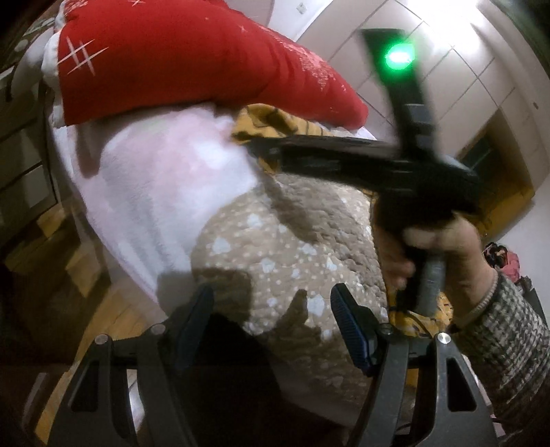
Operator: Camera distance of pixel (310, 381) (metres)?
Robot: Approximately 0.187 metres.
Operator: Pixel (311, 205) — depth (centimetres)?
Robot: Approximately 24.4 centimetres.
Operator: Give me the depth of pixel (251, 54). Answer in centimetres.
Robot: Approximately 19.6 centimetres.
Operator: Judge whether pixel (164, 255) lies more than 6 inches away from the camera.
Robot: Yes.
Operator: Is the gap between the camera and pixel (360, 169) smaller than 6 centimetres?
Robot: No.
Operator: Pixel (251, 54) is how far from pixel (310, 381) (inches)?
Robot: Approximately 15.4 inches.
